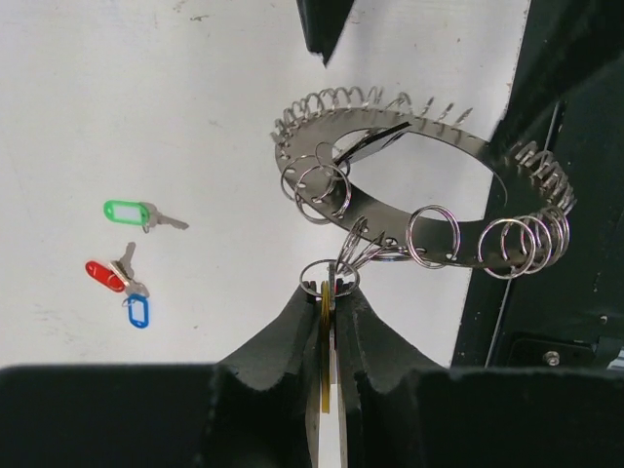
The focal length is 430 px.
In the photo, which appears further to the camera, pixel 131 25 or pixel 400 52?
pixel 131 25

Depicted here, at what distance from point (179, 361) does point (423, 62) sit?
0.409 metres

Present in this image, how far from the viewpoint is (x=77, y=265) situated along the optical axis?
0.469 meters

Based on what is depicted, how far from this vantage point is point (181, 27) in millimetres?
326

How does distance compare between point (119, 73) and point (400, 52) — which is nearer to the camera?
point (400, 52)

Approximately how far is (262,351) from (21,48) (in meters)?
0.409

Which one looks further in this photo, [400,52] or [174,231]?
[174,231]

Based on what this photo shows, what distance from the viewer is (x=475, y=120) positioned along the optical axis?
0.991 feet

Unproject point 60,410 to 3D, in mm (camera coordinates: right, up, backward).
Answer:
(-19, -13, -33)

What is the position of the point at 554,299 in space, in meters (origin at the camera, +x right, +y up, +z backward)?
(0.207, -0.056, -0.347)

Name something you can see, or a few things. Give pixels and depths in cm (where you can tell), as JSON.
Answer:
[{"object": "yellow-tagged key", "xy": [325, 327], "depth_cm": 10.6}, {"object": "keyring", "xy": [489, 150]}]

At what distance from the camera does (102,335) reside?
511mm

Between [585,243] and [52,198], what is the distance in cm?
49.0

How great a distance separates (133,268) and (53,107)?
0.167 m

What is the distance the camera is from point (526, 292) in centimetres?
35.1

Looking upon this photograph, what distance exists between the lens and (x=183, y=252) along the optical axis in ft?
1.391

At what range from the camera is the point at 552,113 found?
11.38 inches

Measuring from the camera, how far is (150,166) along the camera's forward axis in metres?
0.389
